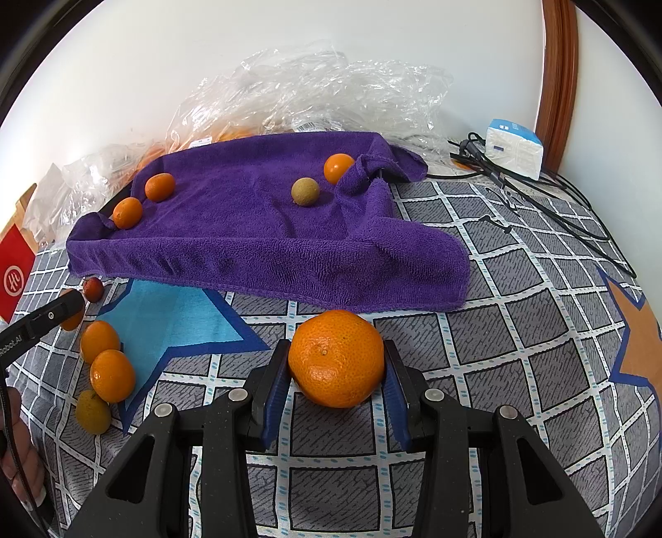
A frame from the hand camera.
Which is nearer to bumping into the top border of the picture: the stray orange located at (336,165) or the smooth orange fruit located at (336,350)? the stray orange
Would a leftward swipe starting at the stray orange located at (336,165), as seen by the camera, head toward the blue-white tissue pack? no
Rotate the picture so its right edge becomes the top. Is the stray orange located at (336,165) now below or above the blue-white tissue pack? below
Sorting the smooth orange fruit located at (336,350) and the stray orange located at (336,165) by pixel row counted from the top, smallest first, which ends up first in the list: the stray orange located at (336,165) or the smooth orange fruit located at (336,350)? the stray orange
